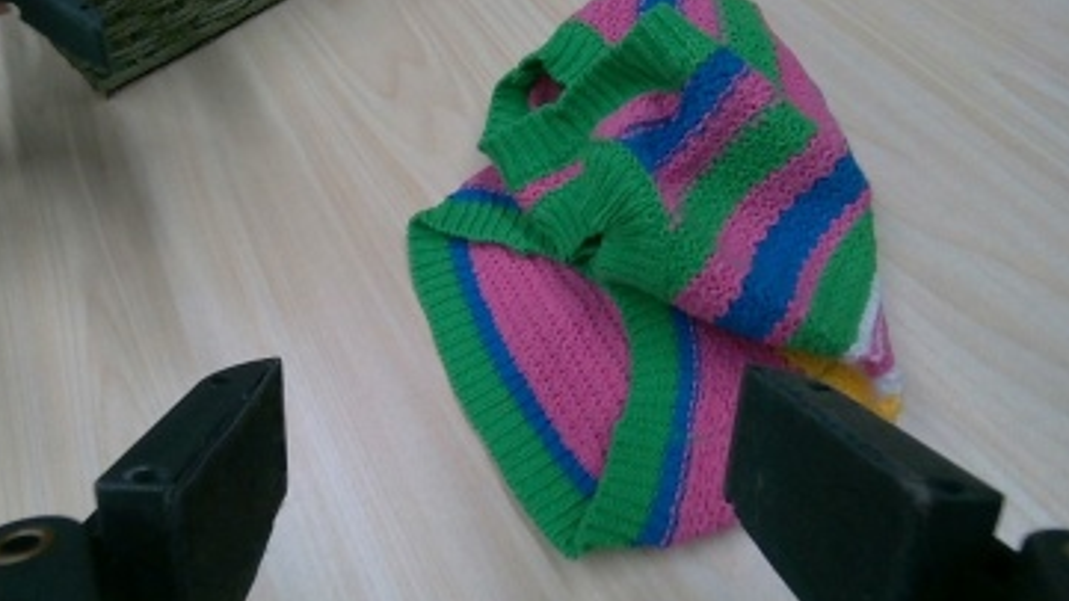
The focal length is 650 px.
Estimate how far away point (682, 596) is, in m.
0.190
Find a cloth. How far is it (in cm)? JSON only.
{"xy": [641, 259], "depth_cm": 19.4}
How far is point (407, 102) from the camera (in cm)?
29.8
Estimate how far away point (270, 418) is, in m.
0.090
